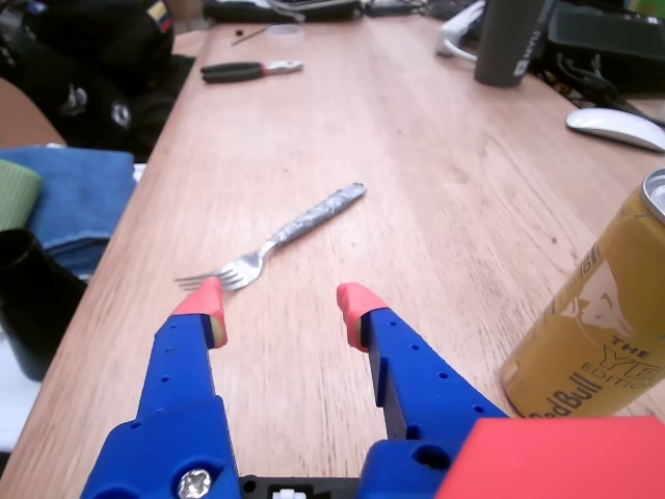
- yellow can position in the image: (602, 322)
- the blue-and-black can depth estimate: No blue-and-black can visible.
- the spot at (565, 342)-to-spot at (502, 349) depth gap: 7.1 cm.
